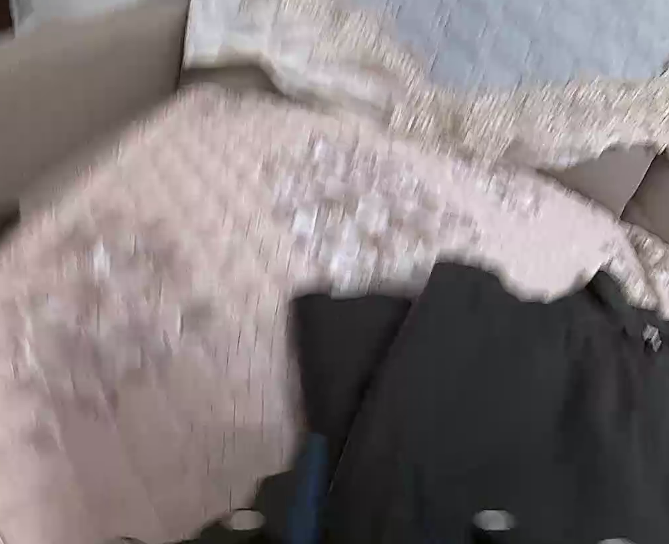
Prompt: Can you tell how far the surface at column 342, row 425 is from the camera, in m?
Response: 0.179 metres.

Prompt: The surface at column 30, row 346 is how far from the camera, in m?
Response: 0.175 metres.

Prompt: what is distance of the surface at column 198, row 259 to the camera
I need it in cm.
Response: 24.7 centimetres.

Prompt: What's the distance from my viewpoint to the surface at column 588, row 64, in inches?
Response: 15.8 inches.

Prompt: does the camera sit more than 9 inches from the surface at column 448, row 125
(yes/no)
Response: Yes.

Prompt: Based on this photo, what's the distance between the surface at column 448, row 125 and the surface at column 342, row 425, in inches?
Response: 15.7 inches.

